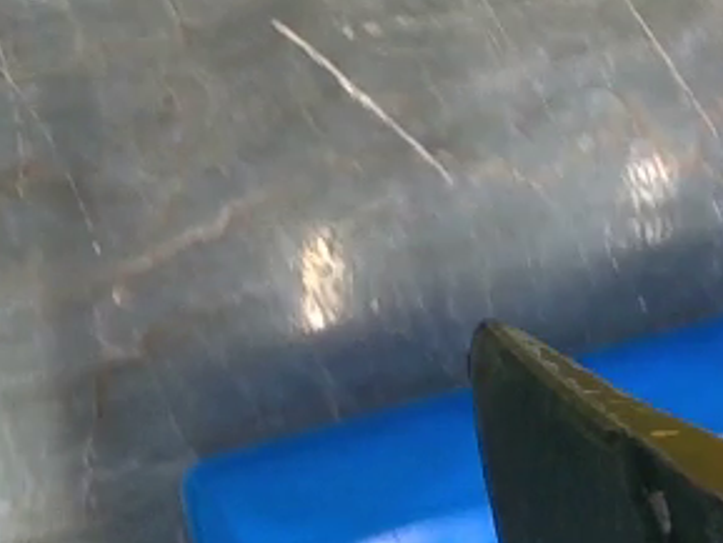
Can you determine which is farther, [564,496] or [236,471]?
[236,471]

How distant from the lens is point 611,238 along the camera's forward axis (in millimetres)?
314

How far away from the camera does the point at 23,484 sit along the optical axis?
263 mm

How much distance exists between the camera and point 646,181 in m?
0.316

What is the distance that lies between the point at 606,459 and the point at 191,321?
0.598 ft

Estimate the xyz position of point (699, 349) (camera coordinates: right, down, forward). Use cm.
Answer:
(9.6, 2.2, 30.1)

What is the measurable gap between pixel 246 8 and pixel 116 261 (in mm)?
78

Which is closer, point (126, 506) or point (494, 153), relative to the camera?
point (126, 506)

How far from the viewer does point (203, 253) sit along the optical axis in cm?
27.1

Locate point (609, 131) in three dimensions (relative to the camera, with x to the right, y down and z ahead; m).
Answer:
(0.074, -0.043, 0.309)

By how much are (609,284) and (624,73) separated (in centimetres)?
6.4

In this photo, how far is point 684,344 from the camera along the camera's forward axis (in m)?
0.309

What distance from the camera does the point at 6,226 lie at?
252 millimetres

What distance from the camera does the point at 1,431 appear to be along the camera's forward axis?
0.849ft

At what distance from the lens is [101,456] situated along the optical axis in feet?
0.883

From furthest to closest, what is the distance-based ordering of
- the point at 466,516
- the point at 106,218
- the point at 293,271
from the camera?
1. the point at 293,271
2. the point at 106,218
3. the point at 466,516

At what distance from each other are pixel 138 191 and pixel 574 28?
0.453 ft

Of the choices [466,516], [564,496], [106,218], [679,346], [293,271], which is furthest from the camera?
[679,346]

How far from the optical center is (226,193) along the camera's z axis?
0.271 m

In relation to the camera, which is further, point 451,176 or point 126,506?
point 451,176

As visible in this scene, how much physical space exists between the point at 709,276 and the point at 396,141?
11.3 centimetres

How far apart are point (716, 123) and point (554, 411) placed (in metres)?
0.228

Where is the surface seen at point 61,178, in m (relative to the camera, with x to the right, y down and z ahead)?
(-0.081, -0.025, 0.255)
